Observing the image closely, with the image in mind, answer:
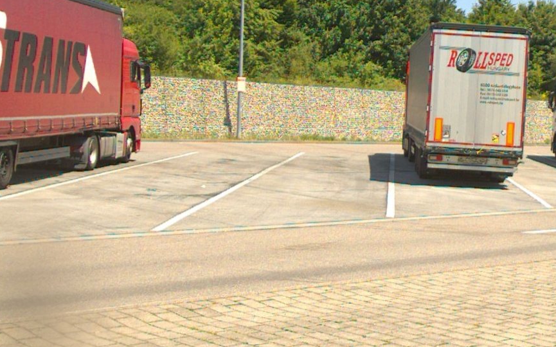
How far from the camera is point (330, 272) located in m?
10.8

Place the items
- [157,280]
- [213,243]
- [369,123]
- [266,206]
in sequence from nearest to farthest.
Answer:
[157,280], [213,243], [266,206], [369,123]

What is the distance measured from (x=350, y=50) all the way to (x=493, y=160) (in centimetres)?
3159

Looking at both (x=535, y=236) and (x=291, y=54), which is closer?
(x=535, y=236)

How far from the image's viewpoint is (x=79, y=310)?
8.58 meters

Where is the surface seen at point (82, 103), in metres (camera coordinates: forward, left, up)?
(25.47, 4.61, 1.58)

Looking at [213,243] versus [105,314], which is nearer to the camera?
[105,314]

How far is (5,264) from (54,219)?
16.2 feet

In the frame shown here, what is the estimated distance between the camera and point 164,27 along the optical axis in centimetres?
5023

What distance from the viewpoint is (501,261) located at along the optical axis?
11.4 meters

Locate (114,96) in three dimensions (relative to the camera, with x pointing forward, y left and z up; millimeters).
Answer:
(28096, 4272, 1960)

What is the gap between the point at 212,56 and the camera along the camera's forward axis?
51.2 metres

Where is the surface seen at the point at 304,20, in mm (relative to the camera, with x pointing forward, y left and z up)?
(56247, -1458, 7864)

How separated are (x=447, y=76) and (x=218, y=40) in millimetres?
26710

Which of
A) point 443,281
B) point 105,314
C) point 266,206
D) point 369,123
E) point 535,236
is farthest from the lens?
point 369,123

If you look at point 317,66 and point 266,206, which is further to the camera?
point 317,66

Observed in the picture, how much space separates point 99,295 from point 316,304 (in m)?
2.13

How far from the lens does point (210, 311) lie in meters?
7.87

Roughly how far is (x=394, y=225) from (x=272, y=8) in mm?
39735

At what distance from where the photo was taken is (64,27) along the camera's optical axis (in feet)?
78.3

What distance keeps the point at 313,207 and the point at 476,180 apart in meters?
10.1

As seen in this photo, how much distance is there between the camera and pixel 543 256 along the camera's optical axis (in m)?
12.5

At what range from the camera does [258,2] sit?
5536cm
